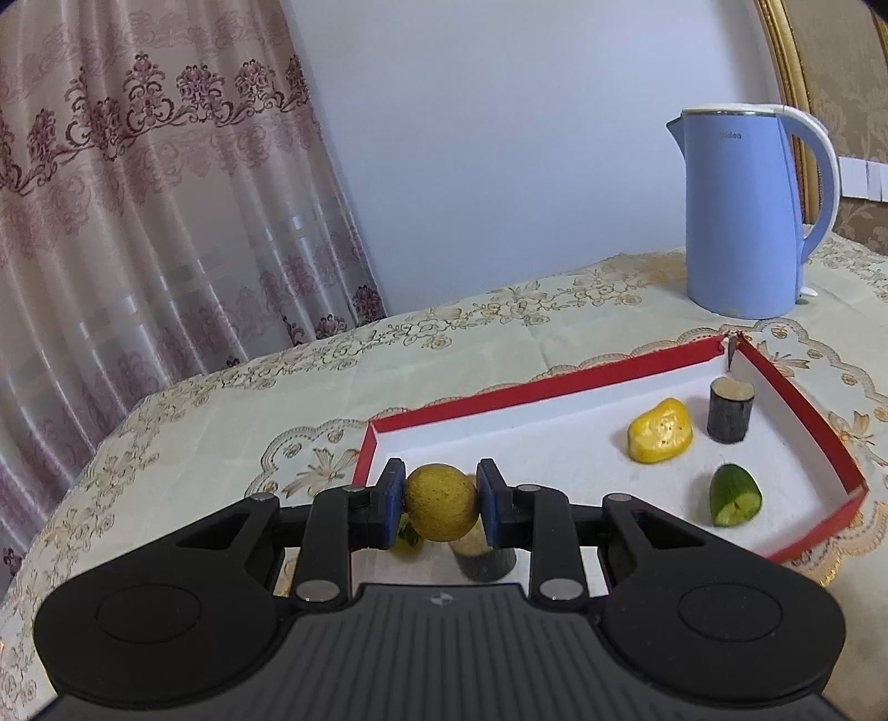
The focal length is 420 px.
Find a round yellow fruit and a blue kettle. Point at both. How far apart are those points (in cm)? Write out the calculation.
Round yellow fruit: pixel (439, 494), depth ≈ 12.3 cm
Blue kettle: pixel (747, 249), depth ≈ 33.3 cm
Gap in the image plane ≈ 35.9 cm
Depth gap = 33.3 - 12.3 = 21.0 cm
Total distance = sqrt(gap in the image plane^2 + depth gap^2) = sqrt(35.9^2 + 21.0^2) = 41.6 cm
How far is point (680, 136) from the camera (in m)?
0.355
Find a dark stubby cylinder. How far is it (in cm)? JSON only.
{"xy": [732, 396], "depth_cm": 22.8}
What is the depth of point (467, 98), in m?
0.931
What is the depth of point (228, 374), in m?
0.605
